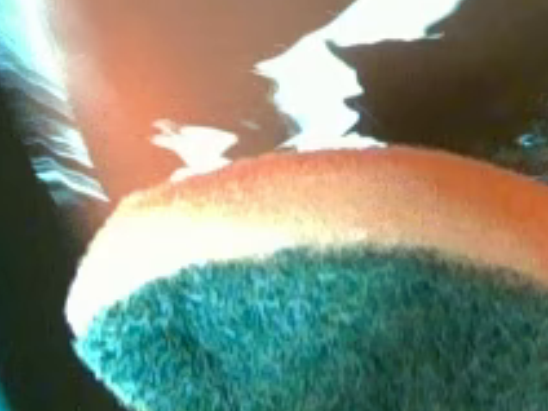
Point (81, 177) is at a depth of 16.5 cm.
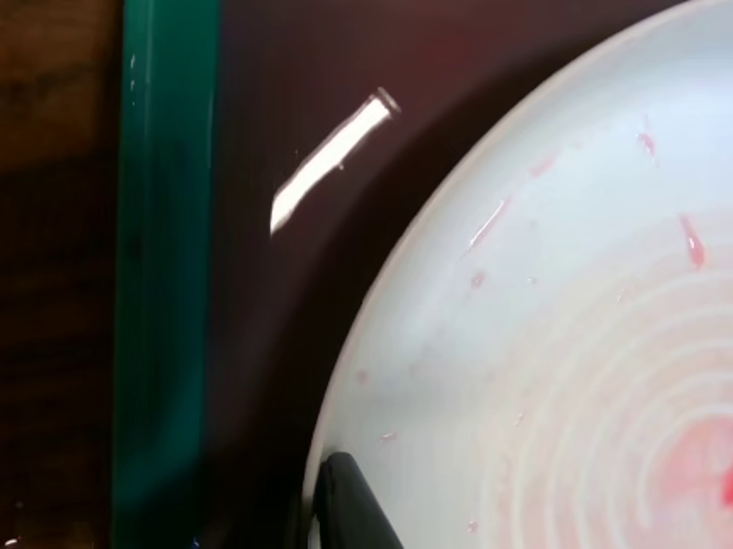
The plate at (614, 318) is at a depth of 11.2 cm.
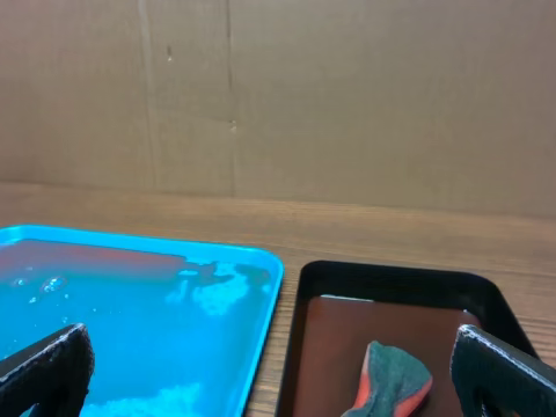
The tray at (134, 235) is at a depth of 50.0 cm.
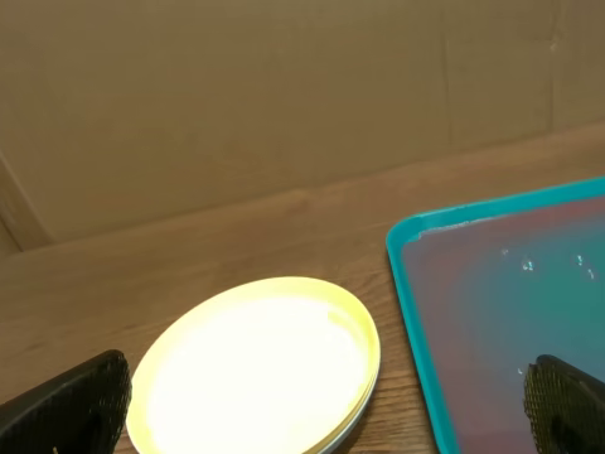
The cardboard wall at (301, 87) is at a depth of 56.5 cm.
